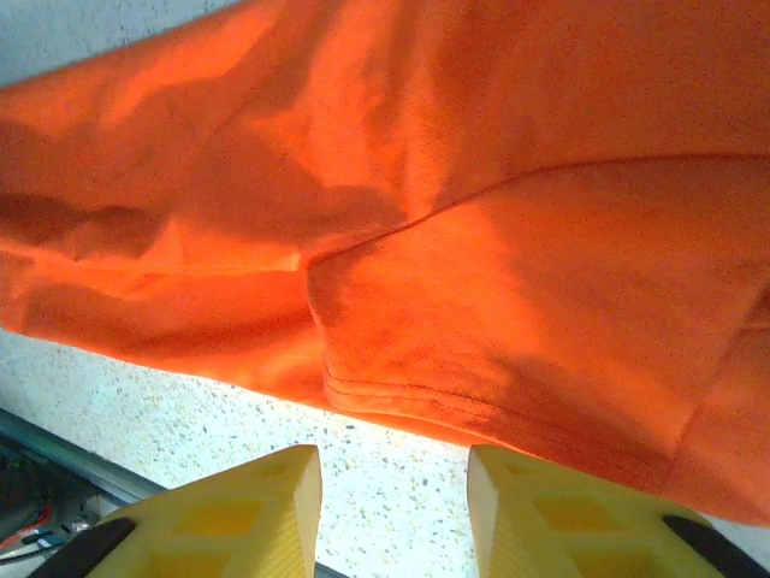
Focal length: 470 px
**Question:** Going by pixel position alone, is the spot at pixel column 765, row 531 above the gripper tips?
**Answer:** No.

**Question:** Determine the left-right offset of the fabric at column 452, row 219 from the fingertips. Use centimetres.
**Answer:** Right by 2.4 cm.

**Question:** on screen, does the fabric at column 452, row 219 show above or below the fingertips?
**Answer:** Above.

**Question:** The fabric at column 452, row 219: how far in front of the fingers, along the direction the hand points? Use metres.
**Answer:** 0.112 m.

